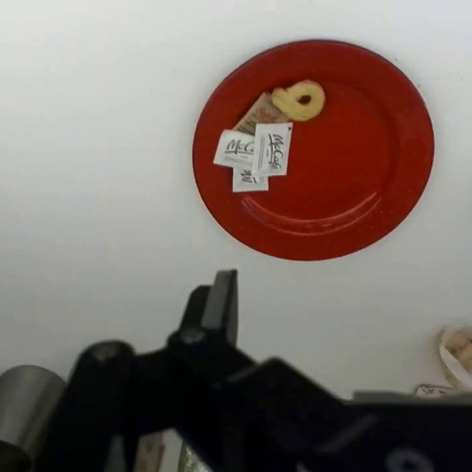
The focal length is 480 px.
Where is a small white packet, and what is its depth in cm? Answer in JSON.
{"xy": [274, 132], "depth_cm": 52.5}
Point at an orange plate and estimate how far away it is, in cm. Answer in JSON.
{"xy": [350, 189], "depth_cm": 56.6}
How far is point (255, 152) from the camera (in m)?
0.535
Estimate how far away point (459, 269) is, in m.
0.632
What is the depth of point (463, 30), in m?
0.472
